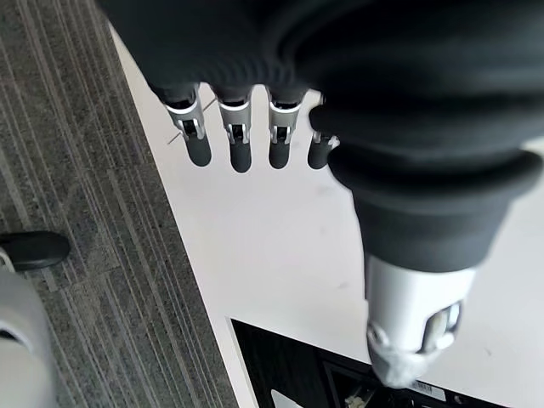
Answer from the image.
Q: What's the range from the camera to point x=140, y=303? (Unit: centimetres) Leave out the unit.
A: 59.7
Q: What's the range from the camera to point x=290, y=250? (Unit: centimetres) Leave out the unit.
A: 38.4
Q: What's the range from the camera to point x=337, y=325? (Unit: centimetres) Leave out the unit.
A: 35.8
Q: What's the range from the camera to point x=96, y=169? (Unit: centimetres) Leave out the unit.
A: 57.0
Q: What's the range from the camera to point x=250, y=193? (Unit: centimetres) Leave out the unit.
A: 41.5
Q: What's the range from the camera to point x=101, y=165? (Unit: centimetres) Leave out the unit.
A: 57.7
